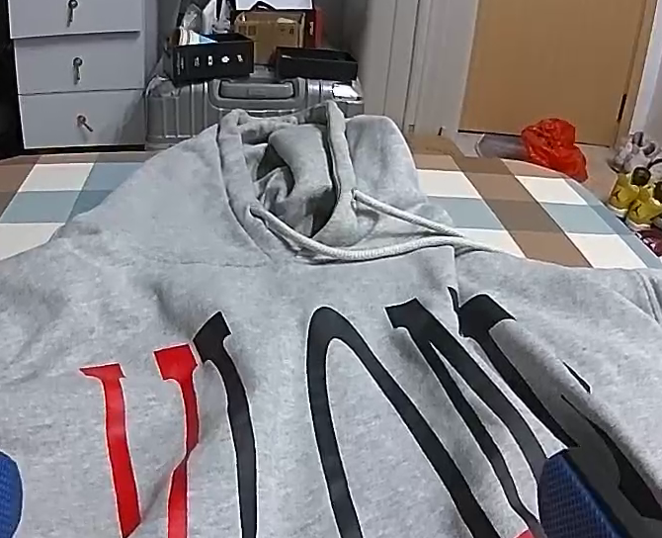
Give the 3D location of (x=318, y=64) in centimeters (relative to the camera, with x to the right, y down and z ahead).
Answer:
(-2.0, -39.9, 115.1)

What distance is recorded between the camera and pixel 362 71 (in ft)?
4.42

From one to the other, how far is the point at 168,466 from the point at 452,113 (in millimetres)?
1311

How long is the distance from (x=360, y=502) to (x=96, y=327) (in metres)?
0.17

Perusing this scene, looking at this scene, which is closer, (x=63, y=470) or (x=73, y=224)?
(x=63, y=470)

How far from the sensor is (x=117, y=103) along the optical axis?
50.57 inches

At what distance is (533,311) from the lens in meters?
0.37

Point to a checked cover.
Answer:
(42, 221)

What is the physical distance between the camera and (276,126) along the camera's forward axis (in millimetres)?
569

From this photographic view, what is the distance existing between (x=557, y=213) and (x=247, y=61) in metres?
0.75

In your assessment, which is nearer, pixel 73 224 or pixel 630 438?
pixel 630 438

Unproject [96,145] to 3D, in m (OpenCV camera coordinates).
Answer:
(-0.541, -0.289, 1.328)

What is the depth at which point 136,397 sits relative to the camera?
28.3 centimetres

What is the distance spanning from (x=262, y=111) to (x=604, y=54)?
137.1 centimetres

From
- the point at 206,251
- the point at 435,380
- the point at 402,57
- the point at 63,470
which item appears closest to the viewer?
the point at 63,470

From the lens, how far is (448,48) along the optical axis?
133.0 cm

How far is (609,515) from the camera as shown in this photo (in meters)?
0.08

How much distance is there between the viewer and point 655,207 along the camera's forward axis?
4.659 feet
